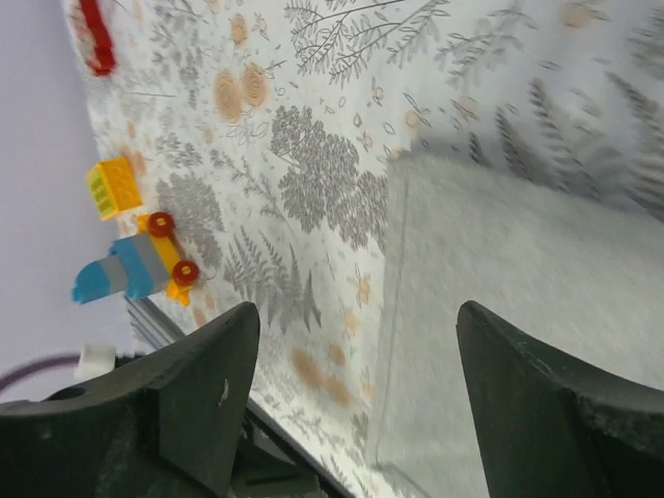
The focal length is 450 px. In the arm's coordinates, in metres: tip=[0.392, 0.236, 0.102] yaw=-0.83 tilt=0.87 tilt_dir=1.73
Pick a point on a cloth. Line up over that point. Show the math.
Cloth: at (659, 301)
Going straight down, the gripper lands at: (508, 226)
Offset right in the image ~ 0.068 m
Offset up in the image ~ -0.013 m
Image right, in the arm's axes = (cos(yaw), sin(yaw)) = (cos(-0.83), sin(-0.83)) = (0.675, -0.738)
Image up, in the arm's axes = (-sin(yaw), cos(yaw)) = (0.738, 0.675)
Move = offset right * image right + offset up * image up = 0.068 * (0.675, -0.738) + (-0.013) * (0.738, 0.675) = (0.036, -0.059) m
Target = tip + move = (0.392, 0.236) + (0.036, -0.059) = (0.428, 0.177) m
Distance to move = sqrt(0.036**2 + (-0.059)**2) = 0.069 m
Lined up to begin with (within 0.02 m)? 0.069 >= 0.02, so no
